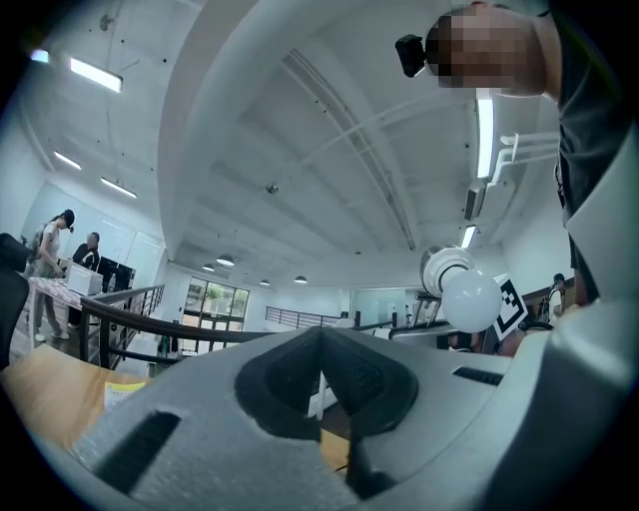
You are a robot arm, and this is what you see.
**Question:** How far into the scene is the spot at pixel (228, 173), counting from the camera?
**Answer:** 9.4 feet.

**Question:** How far from the camera would you say the spot at pixel (456, 234) is?
**Answer:** 12.2 feet.

**Question:** Figure out whether the spot at pixel (402, 183) or the spot at pixel (235, 304) is nearer the camera.
**Answer:** The spot at pixel (402, 183).

**Question:** From the camera, how far is the spot at pixel (291, 249)?
**Answer:** 20.0 feet.

**Question:** How far is the spot at pixel (334, 172) from where the picture was taken?
**Answer:** 8.9 feet.

**Question:** the depth at the spot at pixel (233, 165)?
**Answer:** 8.7 feet.

